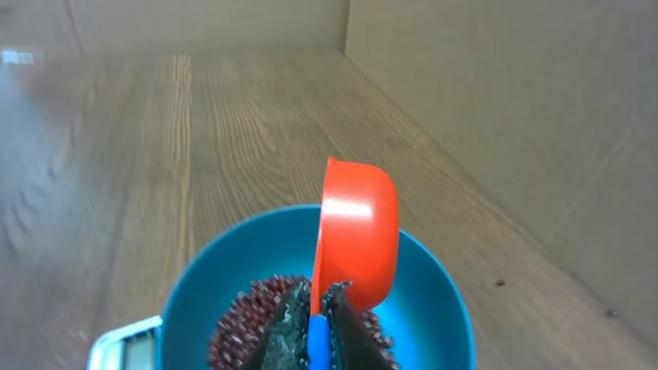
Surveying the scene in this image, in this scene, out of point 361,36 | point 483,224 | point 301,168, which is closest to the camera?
point 483,224

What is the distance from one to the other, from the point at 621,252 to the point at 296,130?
0.432 m

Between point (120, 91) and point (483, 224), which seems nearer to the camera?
point (483, 224)

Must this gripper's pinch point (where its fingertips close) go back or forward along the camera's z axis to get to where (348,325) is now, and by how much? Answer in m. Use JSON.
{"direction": "back", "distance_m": 0.025}

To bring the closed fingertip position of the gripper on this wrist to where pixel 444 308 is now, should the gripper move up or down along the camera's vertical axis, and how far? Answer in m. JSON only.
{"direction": "down", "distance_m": 0.041}

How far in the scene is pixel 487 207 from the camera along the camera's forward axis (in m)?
0.423

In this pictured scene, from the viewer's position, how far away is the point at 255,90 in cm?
66.9

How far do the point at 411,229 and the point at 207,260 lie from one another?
0.244 m

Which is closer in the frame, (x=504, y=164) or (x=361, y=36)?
(x=504, y=164)

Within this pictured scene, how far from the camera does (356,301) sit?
0.405 feet

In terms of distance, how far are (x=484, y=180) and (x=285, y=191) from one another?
270 millimetres

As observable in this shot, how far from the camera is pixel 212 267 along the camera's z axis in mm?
218

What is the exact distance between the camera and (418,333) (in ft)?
0.725

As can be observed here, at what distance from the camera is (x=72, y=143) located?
0.482 meters

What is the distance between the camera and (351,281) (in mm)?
117

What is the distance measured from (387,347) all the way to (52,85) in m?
0.759

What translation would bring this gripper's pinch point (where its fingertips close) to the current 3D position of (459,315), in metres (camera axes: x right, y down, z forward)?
(0.075, 0.039, 0.092)

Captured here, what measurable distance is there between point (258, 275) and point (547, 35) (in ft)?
1.197

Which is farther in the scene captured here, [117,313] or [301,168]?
[301,168]

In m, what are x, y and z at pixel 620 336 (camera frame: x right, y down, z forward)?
(0.259, 0.135, 0.292)

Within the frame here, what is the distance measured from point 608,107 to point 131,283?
18.12 inches

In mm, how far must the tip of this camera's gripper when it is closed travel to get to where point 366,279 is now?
29

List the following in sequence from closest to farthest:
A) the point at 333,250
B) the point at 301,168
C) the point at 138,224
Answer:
the point at 333,250, the point at 138,224, the point at 301,168

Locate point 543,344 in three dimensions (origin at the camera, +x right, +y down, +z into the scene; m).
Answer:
(0.185, 0.138, 0.282)

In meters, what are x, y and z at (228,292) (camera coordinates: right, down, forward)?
(-0.068, 0.076, 0.233)

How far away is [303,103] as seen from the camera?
0.634 m

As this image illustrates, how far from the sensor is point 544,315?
0.305 metres
